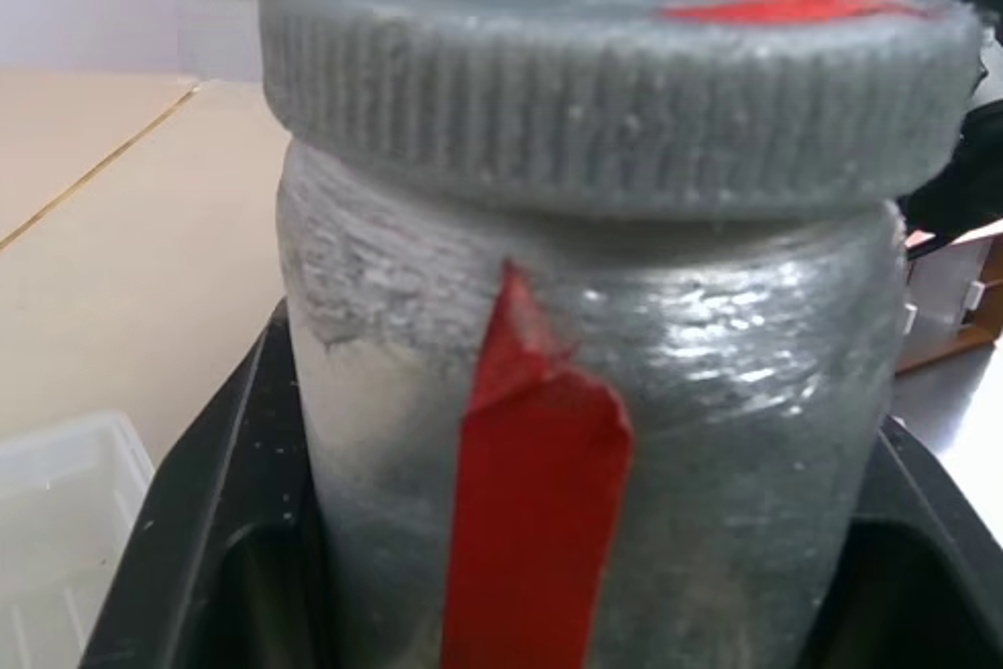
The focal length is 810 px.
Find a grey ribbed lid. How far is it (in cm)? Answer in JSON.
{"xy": [508, 66], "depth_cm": 5.0}
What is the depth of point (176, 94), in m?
0.62
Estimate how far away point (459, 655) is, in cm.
5.7
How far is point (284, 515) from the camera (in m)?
0.06
